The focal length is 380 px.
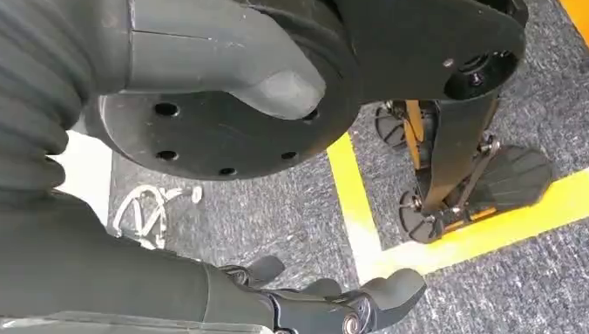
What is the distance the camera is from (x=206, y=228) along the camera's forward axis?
3.559 ft

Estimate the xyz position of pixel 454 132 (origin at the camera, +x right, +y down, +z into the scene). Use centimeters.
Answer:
(14.8, -3.2, 34.0)

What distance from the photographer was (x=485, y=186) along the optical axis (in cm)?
58.7

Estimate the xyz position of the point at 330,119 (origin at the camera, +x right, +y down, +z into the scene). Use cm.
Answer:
(1.8, -2.2, 18.0)

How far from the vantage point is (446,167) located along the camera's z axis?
40.7 centimetres

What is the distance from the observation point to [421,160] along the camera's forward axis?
1.316ft

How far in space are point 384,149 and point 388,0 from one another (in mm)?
605

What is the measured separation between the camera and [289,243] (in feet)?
2.838

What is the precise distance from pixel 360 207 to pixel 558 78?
41.2 cm

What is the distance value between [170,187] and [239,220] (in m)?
0.377

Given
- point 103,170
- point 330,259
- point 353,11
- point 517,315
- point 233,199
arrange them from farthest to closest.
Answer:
point 103,170 > point 233,199 > point 330,259 > point 517,315 > point 353,11

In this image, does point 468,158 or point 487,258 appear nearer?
point 468,158

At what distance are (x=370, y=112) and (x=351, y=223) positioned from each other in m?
0.242

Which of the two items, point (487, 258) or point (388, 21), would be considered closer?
point (388, 21)

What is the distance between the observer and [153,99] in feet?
0.473

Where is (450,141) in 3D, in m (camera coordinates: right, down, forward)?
(0.151, -0.024, 0.354)

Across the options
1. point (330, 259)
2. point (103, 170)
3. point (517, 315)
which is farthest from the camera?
point (103, 170)

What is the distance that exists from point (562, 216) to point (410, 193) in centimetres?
24.5

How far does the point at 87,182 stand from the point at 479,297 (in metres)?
1.441

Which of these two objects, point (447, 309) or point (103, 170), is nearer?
point (447, 309)

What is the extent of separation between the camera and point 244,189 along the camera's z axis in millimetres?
1015

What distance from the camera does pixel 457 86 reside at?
27.2cm

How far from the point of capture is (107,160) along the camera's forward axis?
1581mm
